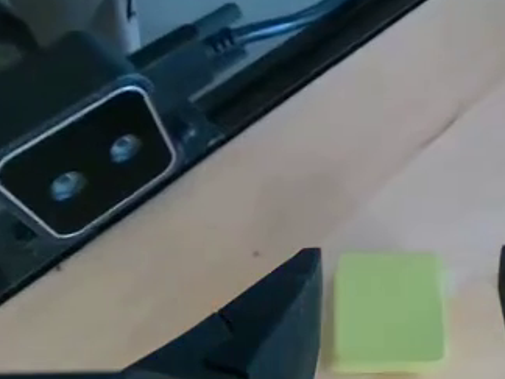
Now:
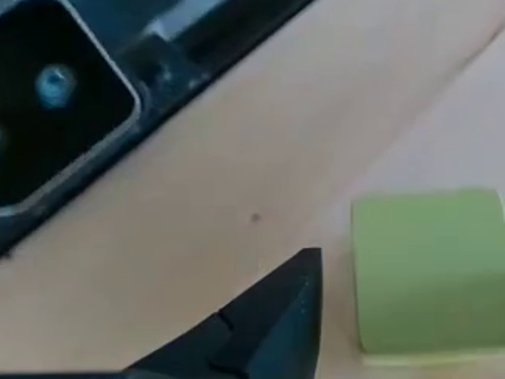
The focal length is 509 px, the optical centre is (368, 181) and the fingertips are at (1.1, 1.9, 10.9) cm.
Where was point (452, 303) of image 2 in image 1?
[401, 331]
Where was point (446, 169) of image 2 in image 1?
[400, 228]
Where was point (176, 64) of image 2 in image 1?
[200, 124]
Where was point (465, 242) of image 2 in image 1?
[409, 290]
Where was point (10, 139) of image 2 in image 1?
[85, 184]
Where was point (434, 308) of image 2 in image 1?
[388, 334]
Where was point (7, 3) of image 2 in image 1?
[107, 96]
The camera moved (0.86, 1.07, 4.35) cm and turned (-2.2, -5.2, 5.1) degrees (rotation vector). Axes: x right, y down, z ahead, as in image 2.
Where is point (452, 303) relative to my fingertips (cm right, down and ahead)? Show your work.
In image 1: (401, 331)
Lens distortion: small
Corrected for the turn = (401, 331) rotated by (2.2, 5.2, -5.1) degrees = (460, 306)
Disparity in x = 460 - 452 = 8 px, too small to triangulate
Depth: about 9.2 cm
Right of the camera = (x - centre x) * depth / focal length = (452 - 368) * 9.2 / 509 = 1.5 cm
Down from the camera = (y - centre y) * depth / focal length = (303 - 181) * 9.2 / 509 = 2.2 cm
From the fingertips = (right, down, depth) - fingertips = (1.5, 2.2, 9.2) - (1.1, 1.9, 10.9) = (0.4, 0.3, -1.7) cm
Is that point where the fingertips would close? yes
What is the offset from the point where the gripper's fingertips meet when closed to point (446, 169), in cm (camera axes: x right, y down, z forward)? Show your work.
In image 1: (400, 228)
Lens distortion: small
Corrected for the turn = (400, 228) rotated by (2.2, 5.2, -5.1) degrees = (450, 204)
Disparity in y = 204 - 169 = 35 px
Pixels from centre = 204 - 181 = 23 px
Depth = (focal length * move down - pixels from centre * move ahead) / disparity = (509 * 1.07 - 23 * 4.35) / 35 = (544.63 - 100.05) / 35 = 444.58 / 35 = 12.7 cm
Right of the camera = (x - centre x) * depth / focal length = (446 - 368) * 12.7 / 509 = 1.9 cm
Down from the camera = (y - centre y) * depth / focal length = (169 - 181) * 12.7 / 509 = -0.3 cm
From the fingertips = (right, down, depth) - fingertips = (1.9, -0.3, 12.7) - (1.1, 1.9, 10.9) = (0.8, -2.2, 1.8) cm
Is that point where the fingertips would close? no
